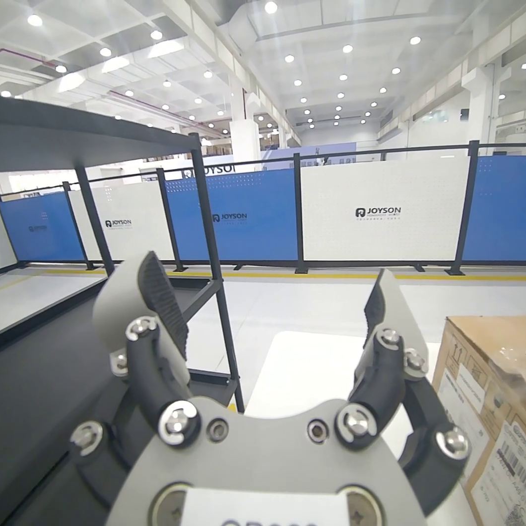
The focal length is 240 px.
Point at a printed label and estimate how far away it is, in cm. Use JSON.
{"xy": [473, 391], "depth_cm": 24.7}
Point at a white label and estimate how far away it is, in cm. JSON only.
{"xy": [460, 411], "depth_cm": 27.3}
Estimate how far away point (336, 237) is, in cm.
245.2
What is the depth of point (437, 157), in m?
2.015
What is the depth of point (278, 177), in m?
2.335
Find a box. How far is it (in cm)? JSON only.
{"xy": [506, 380], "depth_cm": 19.7}
